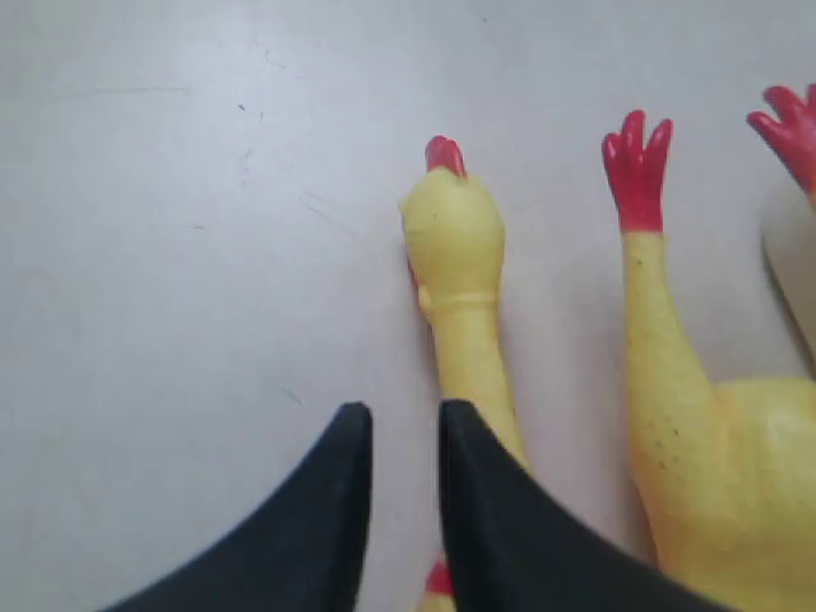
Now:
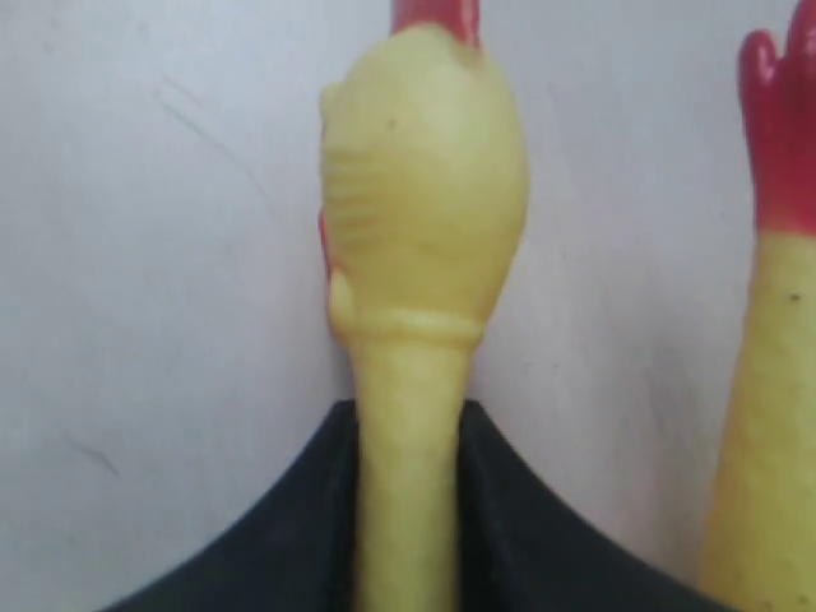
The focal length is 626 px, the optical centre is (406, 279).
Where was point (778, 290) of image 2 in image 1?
[633, 260]
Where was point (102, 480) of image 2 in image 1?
[297, 405]
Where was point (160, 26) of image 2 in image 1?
[299, 163]
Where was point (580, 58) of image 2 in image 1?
[543, 145]
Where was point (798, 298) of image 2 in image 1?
[641, 263]
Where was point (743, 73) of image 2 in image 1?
[604, 155]
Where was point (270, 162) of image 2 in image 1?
[365, 229]
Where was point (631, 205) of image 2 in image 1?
[586, 230]
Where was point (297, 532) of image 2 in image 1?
on the gripper
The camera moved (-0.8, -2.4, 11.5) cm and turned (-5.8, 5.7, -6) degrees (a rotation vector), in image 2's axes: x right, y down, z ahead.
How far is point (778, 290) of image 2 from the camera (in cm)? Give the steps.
Match in image 1: (633, 260)
Lens distortion: small
Corrected for the turn = (633, 260) rotated by (5.8, -5.7, 6) degrees = (570, 218)
Shift in x = 570 - 778 = -208 px
Pixels from centre = 570 - 406 = 164 px
Depth = (focal length × move right - pixels from centre × move ahead) / shift = (626 × (-0.8) - 164 × 11.5) / (-208) = (-500.8 - 1886) / (-208) = -2386.8 / (-208) = 11.5 cm
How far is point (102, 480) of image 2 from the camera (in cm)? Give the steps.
Match in image 1: (297, 405)
Lens distortion: small
Corrected for the turn = (297, 405) rotated by (5.8, -5.7, 6) degrees = (224, 327)
Shift in y = 327 - 480 = -153 px
Pixels from centre = 327 - 279 = 48 px
Depth = (focal length × move down - pixels from centre × move ahead) / shift = (626 × (-2.4) - 48 × 11.5) / (-153) = (-1502.4 - 552) / (-153) = -2054.4 / (-153) = 13.4 cm
